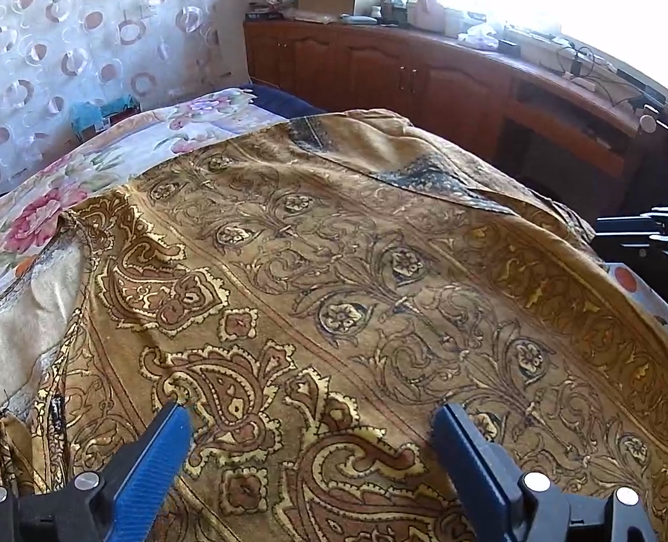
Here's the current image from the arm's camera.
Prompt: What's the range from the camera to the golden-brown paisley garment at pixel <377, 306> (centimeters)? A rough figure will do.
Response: 15

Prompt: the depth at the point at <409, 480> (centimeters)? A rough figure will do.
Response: 10

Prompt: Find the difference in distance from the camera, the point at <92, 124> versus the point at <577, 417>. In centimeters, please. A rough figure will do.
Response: 117

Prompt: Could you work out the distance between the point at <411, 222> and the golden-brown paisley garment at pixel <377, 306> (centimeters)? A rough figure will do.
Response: 6

